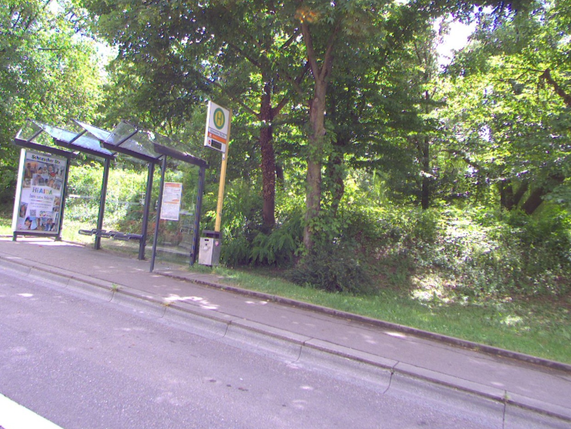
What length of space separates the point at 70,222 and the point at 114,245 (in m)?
4.27

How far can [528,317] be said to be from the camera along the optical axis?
9.54 meters

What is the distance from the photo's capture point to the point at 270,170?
1366 centimetres

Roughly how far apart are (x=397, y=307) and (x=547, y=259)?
225 inches

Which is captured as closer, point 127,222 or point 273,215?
point 273,215

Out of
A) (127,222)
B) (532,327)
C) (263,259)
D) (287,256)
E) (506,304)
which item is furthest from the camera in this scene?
(127,222)

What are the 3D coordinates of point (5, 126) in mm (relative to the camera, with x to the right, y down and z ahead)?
(-10011, -3022, 15201)

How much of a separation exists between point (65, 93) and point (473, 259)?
18.9 meters

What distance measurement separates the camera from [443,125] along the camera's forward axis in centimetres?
1205

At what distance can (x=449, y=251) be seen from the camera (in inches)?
504

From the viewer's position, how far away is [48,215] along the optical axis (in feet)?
37.1

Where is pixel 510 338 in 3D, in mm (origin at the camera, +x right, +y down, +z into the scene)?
(3218, 1725, 6963)

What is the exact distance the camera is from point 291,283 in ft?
31.8

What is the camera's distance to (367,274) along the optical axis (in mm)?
10211

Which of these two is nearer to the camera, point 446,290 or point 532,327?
point 532,327

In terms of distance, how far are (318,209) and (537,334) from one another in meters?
4.41

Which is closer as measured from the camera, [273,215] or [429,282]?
[429,282]

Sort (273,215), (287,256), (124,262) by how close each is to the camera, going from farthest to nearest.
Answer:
(273,215), (287,256), (124,262)

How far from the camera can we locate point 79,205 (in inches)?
711

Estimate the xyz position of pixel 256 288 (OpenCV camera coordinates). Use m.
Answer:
(-0.54, 1.27, 8.11)

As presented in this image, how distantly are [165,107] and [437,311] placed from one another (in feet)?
29.5

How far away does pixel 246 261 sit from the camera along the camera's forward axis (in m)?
12.3

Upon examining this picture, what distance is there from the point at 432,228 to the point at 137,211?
10271 mm
